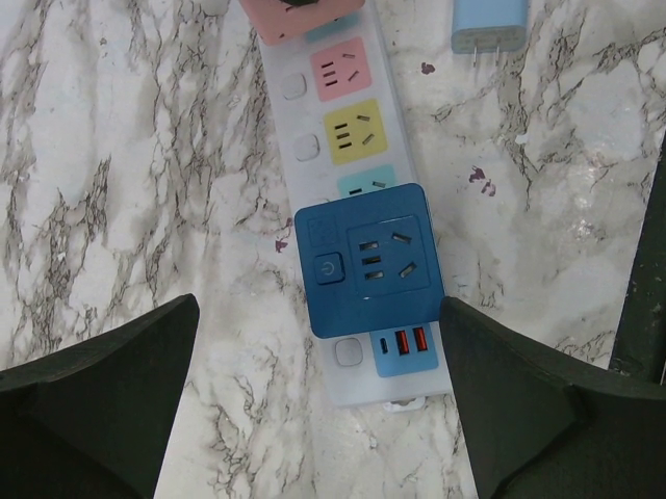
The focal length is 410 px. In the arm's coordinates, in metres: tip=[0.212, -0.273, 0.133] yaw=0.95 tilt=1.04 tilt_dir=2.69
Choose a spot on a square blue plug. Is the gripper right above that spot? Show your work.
Square blue plug: at (366, 246)
Spot straight below the gripper: (339, 307)
Offset right in the image ≈ 0.013 m
Offset up in the image ≈ 0.025 m
Image right, in the arm's axes = (cos(yaw), sin(yaw)) = (cos(0.95), sin(0.95)) = (0.582, 0.813)
Image up, in the arm's axes = (-sin(yaw), cos(yaw)) = (-0.813, 0.582)
Move = offset right · image right + offset up · image up = 0.013 · (0.582, 0.813) + 0.025 · (-0.813, 0.582) = (-0.013, 0.025) m
Target = tip + move = (0.212, -0.273) + (-0.013, 0.025) = (0.199, -0.248) m
Length of the move = √((-0.013)² + 0.025²) = 0.028 m
Lined up (within 0.02 m)? 0.028 ≥ 0.02, so no
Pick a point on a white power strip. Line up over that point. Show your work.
White power strip: at (329, 78)
Spot straight below the gripper: (339, 307)
Offset right in the image ≈ -0.020 m
Offset up in the image ≈ 0.140 m
Image right, in the arm's axes = (cos(yaw), sin(yaw)) = (cos(0.95), sin(0.95)) = (0.582, 0.813)
Image up, in the arm's axes = (-sin(yaw), cos(yaw)) = (-0.813, 0.582)
Move = offset right · image right + offset up · image up = -0.020 · (0.582, 0.813) + 0.140 · (-0.813, 0.582) = (-0.125, 0.065) m
Target = tip + move = (0.212, -0.273) + (-0.125, 0.065) = (0.087, -0.208) m
Length of the move = √((-0.125)² + 0.065²) = 0.141 m
Lined up already (within 0.02 m)? 0.141 ≥ 0.02, so no
